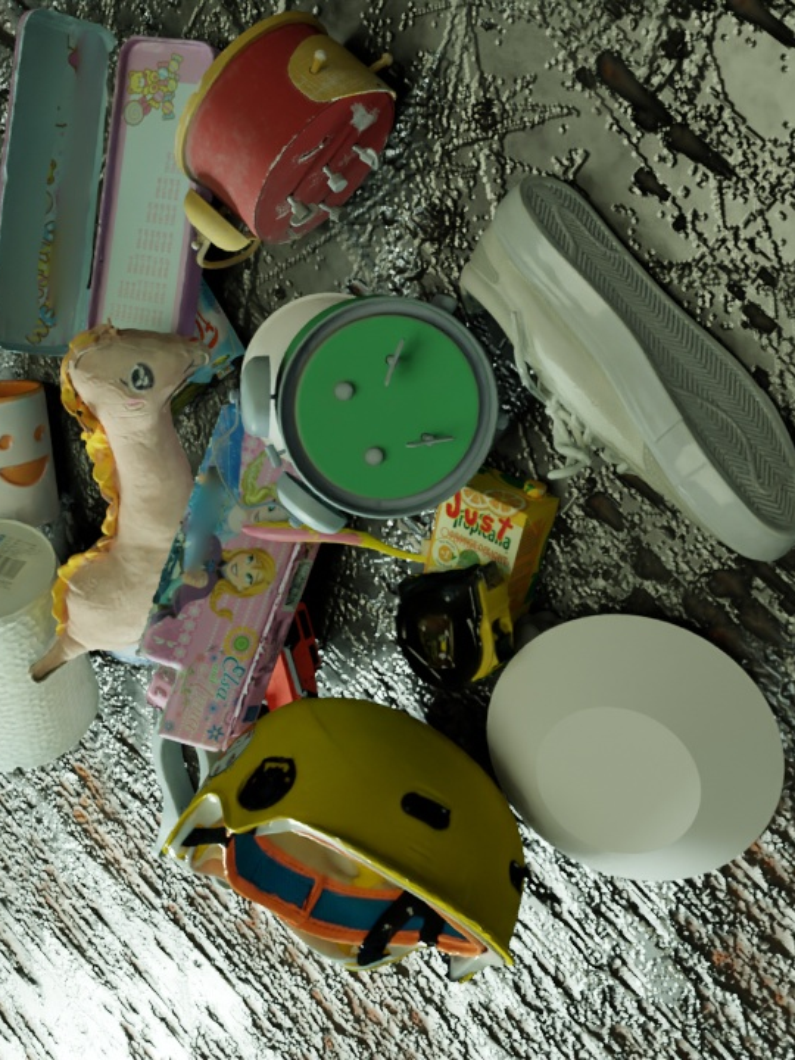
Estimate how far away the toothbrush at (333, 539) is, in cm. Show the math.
Opposite edges: (242, 529), (423, 555)
Physical size across the line of sight ≈ 11.5 cm
Size in pixels = sqrt((423 - 242)^2 + (555 - 529)^2) = 183 px
Focal length ≈ 1350 px
Depth = focal length * physical size / size in pixels = 1350 * 11.5 / 183 = 84.8 cm
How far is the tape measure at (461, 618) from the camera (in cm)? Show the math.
Opposite edges: (454, 569), (454, 690)
Physical size across the line of sight ≈ 7.2 cm
Size in pixels = 690 - 569 = 121 px
Depth = focal length * physical size / size in pixels = 1350 * 7.2 / 121 = 80.3 cm
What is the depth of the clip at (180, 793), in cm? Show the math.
Opposite edges: (153, 732), (222, 882)
Physical size across the line of sight ≈ 13.1 cm
Size in pixels = sqrt((222 - 153)^2 + (882 - 732)^2) = 165 px
Depth = focal length * physical size / size in pixels = 1350 * 13.1 / 165 = 107.2 cm
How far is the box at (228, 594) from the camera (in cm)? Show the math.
Opposite edges: (263, 445), (164, 737)
Physical size across the line of sight ≈ 20.1 cm
Size in pixels = sqrt((263 - 164)^2 + (737 - 445)^2) = 308 px
Depth = focal length * physical size / size in pixels = 1350 * 20.1 / 308 = 88.1 cm
